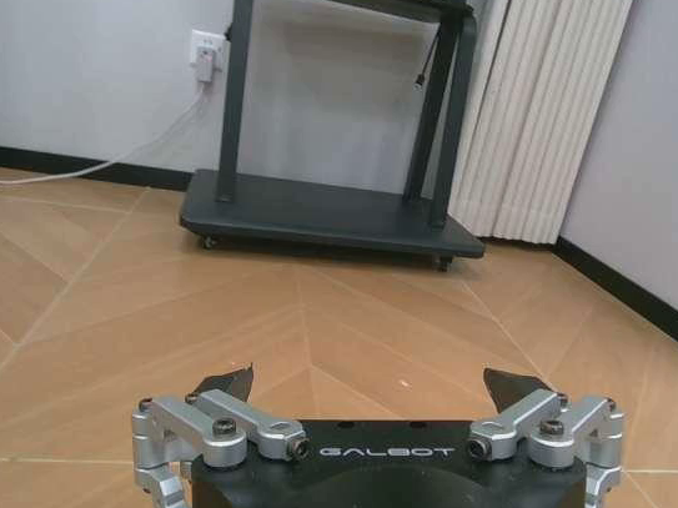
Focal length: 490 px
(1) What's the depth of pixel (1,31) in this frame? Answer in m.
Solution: 1.233m
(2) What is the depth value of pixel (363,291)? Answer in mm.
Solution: 1011mm
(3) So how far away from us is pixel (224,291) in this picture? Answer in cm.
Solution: 90.6cm
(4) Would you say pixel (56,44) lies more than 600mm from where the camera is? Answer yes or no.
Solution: Yes
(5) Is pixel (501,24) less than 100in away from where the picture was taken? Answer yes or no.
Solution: Yes
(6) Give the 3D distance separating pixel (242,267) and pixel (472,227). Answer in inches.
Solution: 28.3in
